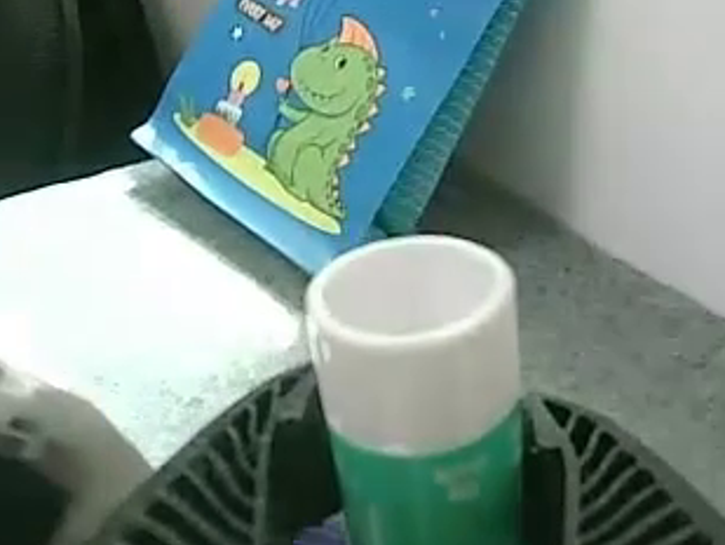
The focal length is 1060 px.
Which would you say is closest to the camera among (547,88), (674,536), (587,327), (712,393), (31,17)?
(674,536)

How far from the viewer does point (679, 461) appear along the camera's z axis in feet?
1.49

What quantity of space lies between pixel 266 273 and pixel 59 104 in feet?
0.76

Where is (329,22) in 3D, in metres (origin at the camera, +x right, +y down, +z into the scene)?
(-0.018, -0.133, 0.565)

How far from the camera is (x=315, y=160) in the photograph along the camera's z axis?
570mm

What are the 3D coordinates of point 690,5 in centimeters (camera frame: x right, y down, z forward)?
(15.5, -12.7, 48.3)

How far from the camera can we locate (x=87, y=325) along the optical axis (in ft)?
1.78

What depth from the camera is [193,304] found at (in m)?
0.56

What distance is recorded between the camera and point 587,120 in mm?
569

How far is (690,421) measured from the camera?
0.47 meters

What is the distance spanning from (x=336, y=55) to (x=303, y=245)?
0.337 feet

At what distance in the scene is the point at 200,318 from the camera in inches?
21.50

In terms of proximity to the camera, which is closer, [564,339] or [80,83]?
[564,339]

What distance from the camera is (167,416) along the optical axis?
0.49m

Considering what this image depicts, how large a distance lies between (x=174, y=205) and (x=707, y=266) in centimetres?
30.7

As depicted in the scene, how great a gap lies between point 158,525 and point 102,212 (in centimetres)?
54.8

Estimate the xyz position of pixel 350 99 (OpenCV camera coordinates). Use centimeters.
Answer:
(-0.6, -9.1, 55.9)

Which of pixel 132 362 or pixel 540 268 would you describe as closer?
pixel 132 362

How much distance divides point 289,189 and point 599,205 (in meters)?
0.17

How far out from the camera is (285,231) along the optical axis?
569 millimetres

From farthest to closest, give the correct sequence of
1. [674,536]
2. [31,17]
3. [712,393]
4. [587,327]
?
[31,17] → [587,327] → [712,393] → [674,536]

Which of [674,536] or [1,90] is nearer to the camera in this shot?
[674,536]
